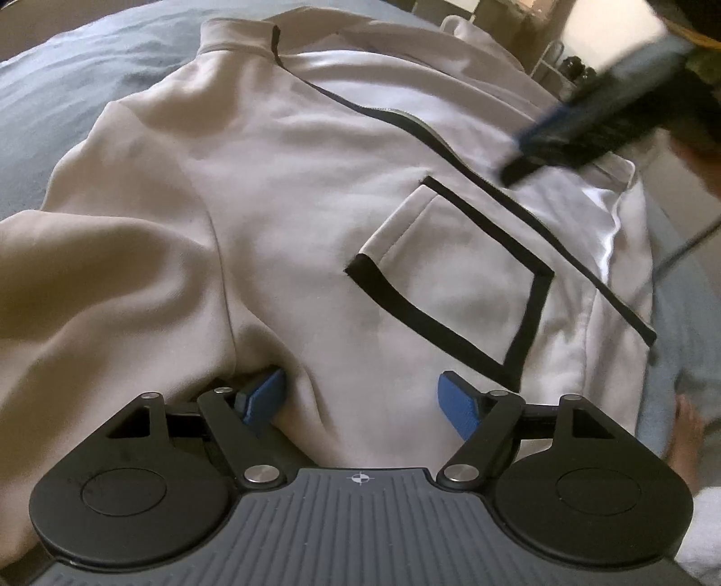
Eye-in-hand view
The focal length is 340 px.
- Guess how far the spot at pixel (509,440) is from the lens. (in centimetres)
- Estimated at 7.8 cm.
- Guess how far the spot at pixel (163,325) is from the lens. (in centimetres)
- Estimated at 13.9 cm.
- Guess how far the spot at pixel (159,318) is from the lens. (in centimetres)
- Estimated at 13.9 cm.
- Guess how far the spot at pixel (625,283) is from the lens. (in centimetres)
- Estimated at 28.5 cm.
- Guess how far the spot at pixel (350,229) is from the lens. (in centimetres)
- Estimated at 20.6 cm.
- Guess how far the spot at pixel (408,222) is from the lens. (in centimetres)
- Estimated at 21.9 cm.
